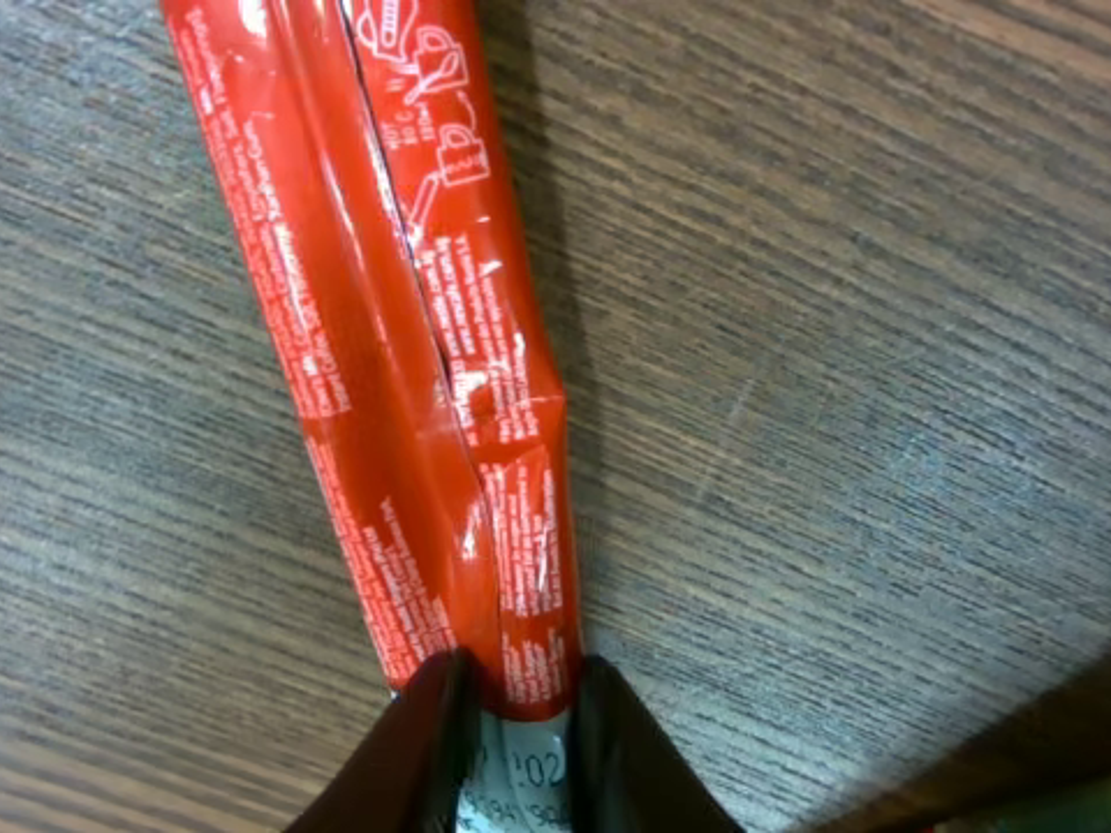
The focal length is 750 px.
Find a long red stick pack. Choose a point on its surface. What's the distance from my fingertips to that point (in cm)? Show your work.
Where the fingertips would meet: pixel (516, 689), depth ≈ 9.5 cm
Long red stick pack: pixel (336, 84), depth ≈ 7.5 cm
Forward = object depth − fingertip depth = 7.5 − 9.5 = -2.0 cm
Right of the fingertips ≈ -1.8 cm
Down from the fingertips ≈ -6.8 cm
Distance = √(forward² + right² + down²) = √((-2.0)² + (-1.8)² + (-6.8)²) = 7.3 cm
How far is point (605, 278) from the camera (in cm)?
8.6
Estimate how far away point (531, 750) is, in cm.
8.8
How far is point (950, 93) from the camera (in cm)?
7.9
